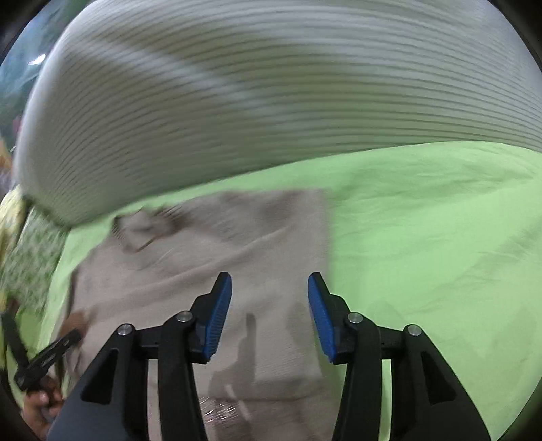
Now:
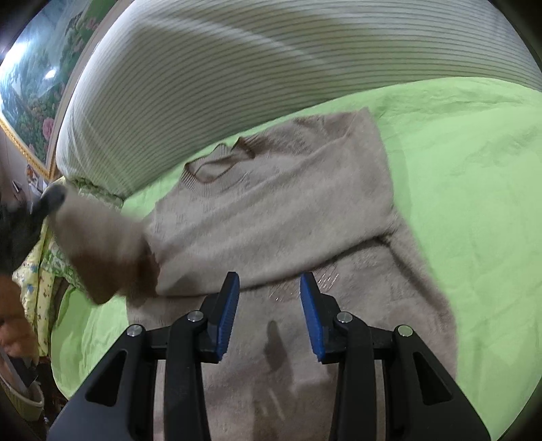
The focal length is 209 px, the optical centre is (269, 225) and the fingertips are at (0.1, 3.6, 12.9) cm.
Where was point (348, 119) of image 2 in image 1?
[295, 203]
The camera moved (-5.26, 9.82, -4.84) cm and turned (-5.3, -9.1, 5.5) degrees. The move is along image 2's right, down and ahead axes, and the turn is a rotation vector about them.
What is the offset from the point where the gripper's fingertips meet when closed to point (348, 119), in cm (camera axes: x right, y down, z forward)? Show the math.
In image 1: (295, 203)
Lens distortion: too large to triangulate
Estimated depth ~ 23.5 cm
Right of the camera ~ 10.3 cm
Down from the camera ~ -13.9 cm
From the fingertips = (right, down, depth) - fingertips = (10.3, -13.9, 23.5) - (0.1, 3.6, 12.9) = (10.2, -17.5, 10.6) cm
Between the fingers? no
